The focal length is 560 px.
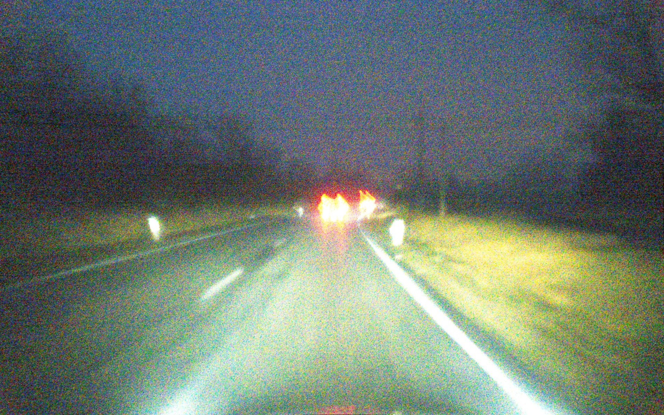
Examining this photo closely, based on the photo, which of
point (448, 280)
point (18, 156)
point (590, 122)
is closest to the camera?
point (448, 280)

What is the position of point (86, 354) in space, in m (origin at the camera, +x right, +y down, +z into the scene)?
(-2.58, 1.48, 5.74)

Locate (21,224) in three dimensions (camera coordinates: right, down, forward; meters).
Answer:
(-10.84, 0.66, 19.15)

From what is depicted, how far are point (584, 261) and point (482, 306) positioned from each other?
13.8 feet

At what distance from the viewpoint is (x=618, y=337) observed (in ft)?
22.6

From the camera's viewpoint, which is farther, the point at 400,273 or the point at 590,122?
the point at 590,122

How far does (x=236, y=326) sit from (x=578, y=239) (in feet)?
35.1

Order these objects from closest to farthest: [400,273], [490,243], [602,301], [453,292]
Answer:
[602,301], [453,292], [400,273], [490,243]

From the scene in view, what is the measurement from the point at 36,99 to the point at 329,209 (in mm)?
24459

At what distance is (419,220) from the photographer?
35035mm

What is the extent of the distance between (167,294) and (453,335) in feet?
16.5

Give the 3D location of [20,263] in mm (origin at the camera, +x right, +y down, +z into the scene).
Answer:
(-8895, 1592, 15658)

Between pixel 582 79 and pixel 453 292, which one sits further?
pixel 582 79

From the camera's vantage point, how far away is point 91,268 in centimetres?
1347

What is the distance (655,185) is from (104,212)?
2564cm

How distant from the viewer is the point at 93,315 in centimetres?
769

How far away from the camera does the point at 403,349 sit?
6.08 metres

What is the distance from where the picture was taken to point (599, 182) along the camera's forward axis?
3107 centimetres

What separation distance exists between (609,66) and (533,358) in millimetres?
20963

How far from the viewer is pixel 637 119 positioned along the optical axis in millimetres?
22443

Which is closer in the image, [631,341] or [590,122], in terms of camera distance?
[631,341]

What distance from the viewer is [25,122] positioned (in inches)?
1086

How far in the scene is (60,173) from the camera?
25.5 metres
